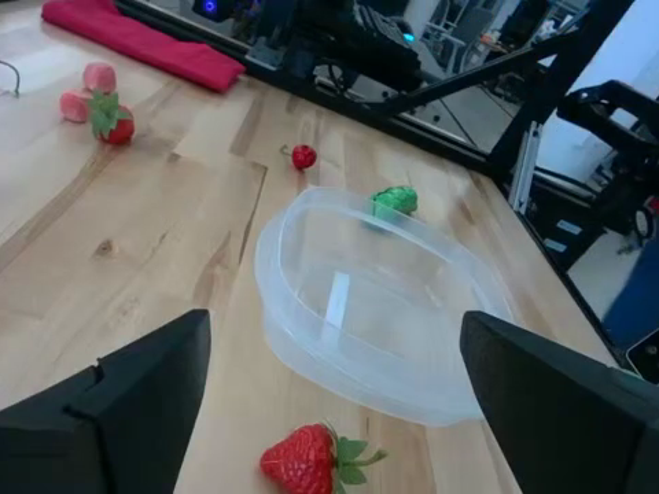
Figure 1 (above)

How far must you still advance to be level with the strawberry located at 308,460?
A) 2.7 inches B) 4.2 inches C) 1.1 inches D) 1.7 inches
A) 2.7 inches

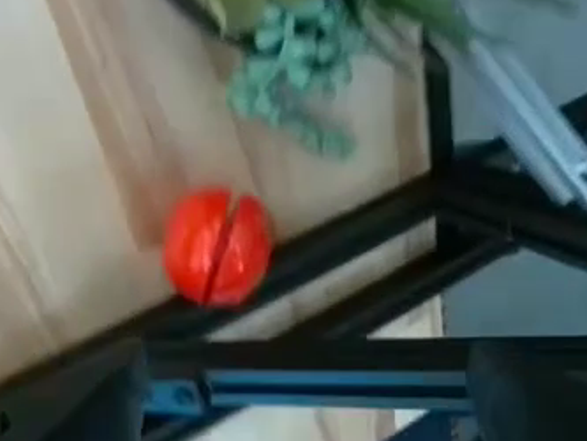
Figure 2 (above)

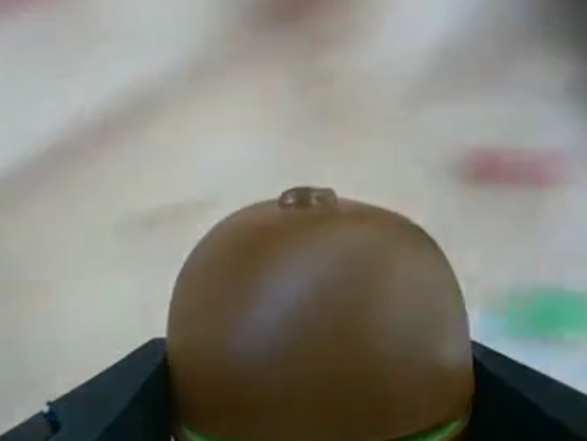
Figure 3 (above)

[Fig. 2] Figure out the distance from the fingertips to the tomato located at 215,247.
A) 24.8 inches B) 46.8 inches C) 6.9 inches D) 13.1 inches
C) 6.9 inches

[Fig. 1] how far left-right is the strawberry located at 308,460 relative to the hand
Left by 0.2 inches

